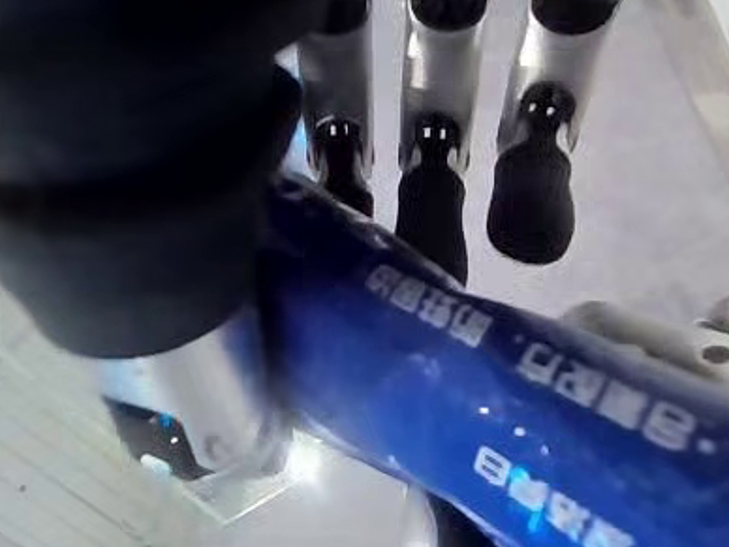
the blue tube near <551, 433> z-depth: 6.9 cm.
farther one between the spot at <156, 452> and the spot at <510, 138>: The spot at <510, 138>.
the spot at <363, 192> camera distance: 14.6 cm.
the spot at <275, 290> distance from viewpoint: 9.1 cm.
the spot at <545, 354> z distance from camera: 7.5 cm.
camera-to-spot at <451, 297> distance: 8.5 cm.
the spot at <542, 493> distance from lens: 6.8 cm.
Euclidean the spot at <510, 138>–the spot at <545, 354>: 8.0 cm.
